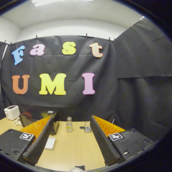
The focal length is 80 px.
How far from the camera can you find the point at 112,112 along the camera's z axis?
1033mm

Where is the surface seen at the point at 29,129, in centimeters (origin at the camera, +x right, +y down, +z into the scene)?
(-7.7, 7.3, 7.1)

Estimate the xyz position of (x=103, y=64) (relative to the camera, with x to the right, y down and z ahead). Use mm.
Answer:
(250, -328, 996)

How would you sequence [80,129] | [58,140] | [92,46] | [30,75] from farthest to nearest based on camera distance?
[92,46], [30,75], [80,129], [58,140]

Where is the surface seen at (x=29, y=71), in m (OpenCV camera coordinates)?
(-0.753, -0.233, 0.818)

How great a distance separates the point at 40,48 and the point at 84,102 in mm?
1085

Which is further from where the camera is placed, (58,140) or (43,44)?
(43,44)

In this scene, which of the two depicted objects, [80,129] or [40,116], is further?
[80,129]

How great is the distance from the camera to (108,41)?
103.8 centimetres

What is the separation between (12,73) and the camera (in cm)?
73.9

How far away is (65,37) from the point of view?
92.2 cm

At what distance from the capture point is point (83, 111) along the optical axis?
3.188 feet

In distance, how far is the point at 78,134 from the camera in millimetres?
600

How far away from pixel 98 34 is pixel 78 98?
4.017 ft

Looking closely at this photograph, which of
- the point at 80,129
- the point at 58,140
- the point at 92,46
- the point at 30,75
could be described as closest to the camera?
the point at 58,140

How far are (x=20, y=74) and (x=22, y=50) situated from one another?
0.44m

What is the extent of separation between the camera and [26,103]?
2.661 feet

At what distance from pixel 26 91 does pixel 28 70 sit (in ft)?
1.09

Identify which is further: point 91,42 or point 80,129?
point 91,42

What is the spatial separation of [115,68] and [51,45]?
3.287 feet

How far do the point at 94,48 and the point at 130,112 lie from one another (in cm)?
106.4

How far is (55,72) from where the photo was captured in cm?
92.1

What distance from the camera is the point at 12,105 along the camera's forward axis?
2.457ft
